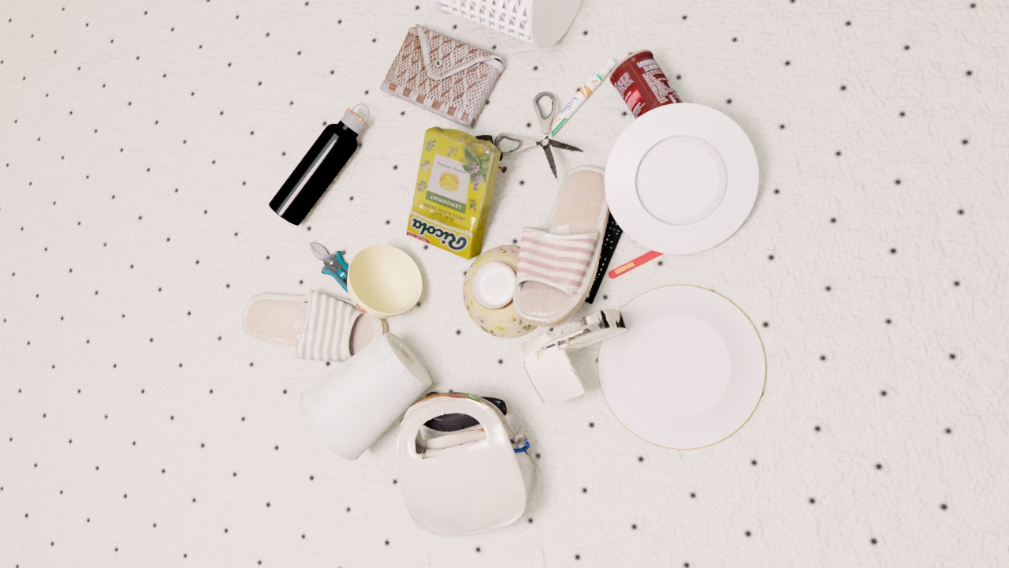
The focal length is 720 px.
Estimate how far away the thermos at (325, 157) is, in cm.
121.2
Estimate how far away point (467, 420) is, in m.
1.060
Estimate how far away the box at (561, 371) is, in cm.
97.1
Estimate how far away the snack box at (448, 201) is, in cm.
110.1
